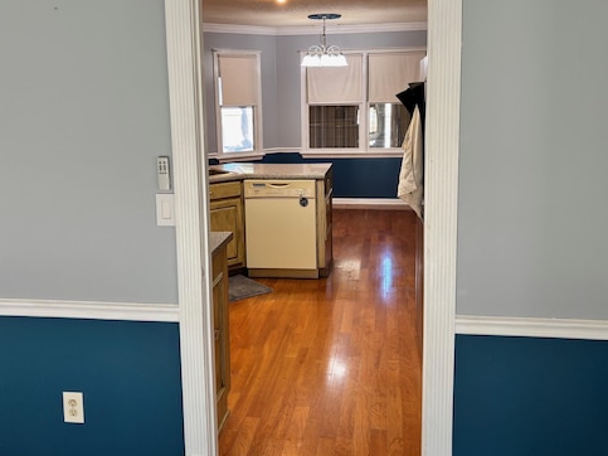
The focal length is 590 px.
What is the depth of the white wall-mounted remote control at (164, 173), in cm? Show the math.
Opposite edges: (162, 155), (165, 191)
Real span across the view: about 12.4 cm
Span in pixels = sqrt((165 - 162)^2 + (191 - 155)^2) = 36 px
Depth = focal length * real span / span in pixels = 590 * 12.4 / 36 = 203.2 cm
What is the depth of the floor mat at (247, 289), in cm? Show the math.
Opposite edges: (228, 298), (271, 289)
Real span across the view: about 35.5 cm
Span in pixels = sqrt((271 - 228)^2 + (298 - 289)^2) = 44 px
Depth = focal length * real span / span in pixels = 590 * 35.5 / 44 = 476.0 cm
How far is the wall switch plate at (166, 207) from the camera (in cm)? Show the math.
Opposite edges: (164, 192), (165, 226)
Real span across the view: about 12.0 cm
Span in pixels = sqrt((165 - 164)^2 + (226 - 192)^2) = 34 px
Depth = focal length * real span / span in pixels = 590 * 12.0 / 34 = 208.2 cm
